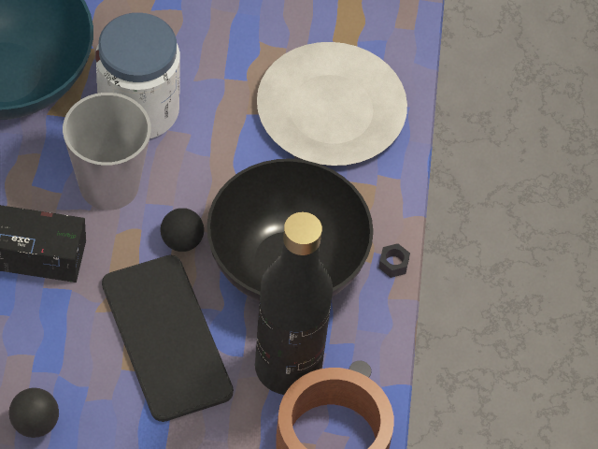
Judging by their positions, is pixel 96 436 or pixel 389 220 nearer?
pixel 96 436

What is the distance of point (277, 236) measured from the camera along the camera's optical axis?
1.920 m

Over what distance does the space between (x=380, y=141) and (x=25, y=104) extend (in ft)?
1.098

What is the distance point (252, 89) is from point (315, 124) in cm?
7.3

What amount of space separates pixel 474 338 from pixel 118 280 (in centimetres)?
81.1

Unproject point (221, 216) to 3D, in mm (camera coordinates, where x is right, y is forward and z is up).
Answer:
(-70, 1890, 7)

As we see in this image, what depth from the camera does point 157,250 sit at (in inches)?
75.18

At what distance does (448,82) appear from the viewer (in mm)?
2796

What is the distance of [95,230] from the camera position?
191.7 centimetres

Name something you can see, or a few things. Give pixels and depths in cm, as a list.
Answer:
- plate (332,103): 200.2 cm
- phone (167,338): 185.3 cm

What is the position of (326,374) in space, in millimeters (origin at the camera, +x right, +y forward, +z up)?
(24, 1797, -129)

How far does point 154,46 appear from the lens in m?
1.898

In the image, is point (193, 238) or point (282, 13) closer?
point (193, 238)

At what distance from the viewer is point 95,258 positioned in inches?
74.85

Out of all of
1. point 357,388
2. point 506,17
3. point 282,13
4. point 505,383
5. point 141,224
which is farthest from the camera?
point 506,17

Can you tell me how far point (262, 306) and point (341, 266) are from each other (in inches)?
6.62

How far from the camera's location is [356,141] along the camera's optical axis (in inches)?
77.82

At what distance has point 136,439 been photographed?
1.808m
